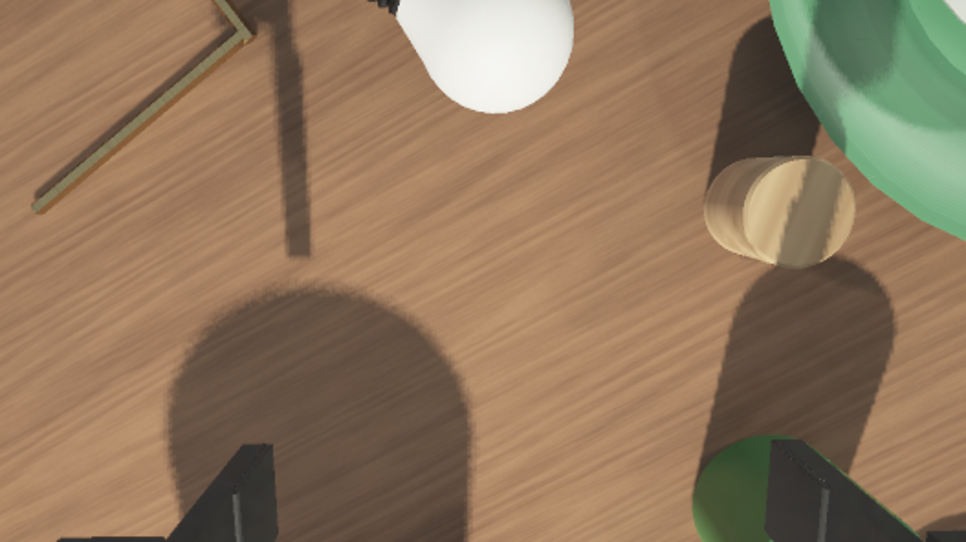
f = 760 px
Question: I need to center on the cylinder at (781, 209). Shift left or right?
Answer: right

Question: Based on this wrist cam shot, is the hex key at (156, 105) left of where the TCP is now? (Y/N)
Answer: Y

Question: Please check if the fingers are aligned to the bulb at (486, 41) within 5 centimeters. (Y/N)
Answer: N

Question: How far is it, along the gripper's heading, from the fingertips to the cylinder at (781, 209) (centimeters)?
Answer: 1.9 centimeters

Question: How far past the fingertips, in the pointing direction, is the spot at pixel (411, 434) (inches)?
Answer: 1.9 inches

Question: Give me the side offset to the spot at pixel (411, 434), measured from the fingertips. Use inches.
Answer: left by 1.1 inches

